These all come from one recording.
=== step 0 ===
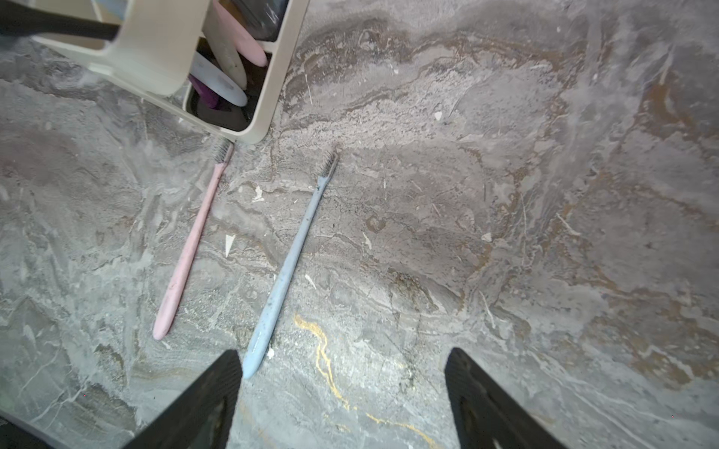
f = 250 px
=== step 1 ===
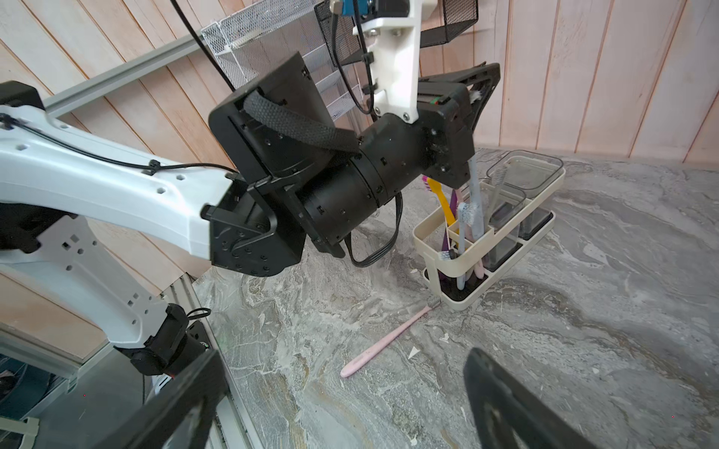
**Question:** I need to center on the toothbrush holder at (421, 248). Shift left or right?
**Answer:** right

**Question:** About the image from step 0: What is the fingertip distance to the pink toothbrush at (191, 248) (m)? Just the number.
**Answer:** 0.200

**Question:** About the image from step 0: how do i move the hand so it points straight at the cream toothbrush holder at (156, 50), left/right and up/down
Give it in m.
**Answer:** 0.099 to the left, 0.104 up

